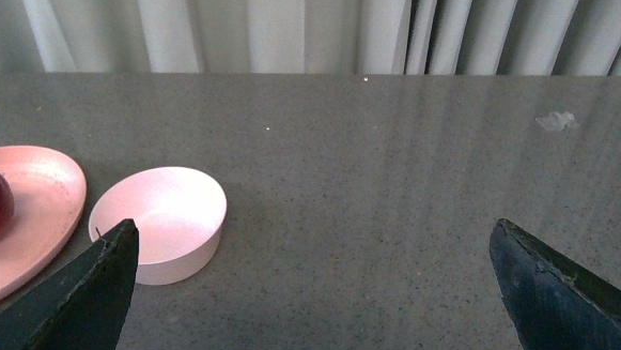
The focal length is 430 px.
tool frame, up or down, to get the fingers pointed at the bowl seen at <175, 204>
down
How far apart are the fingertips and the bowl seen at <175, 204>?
36.1 centimetres
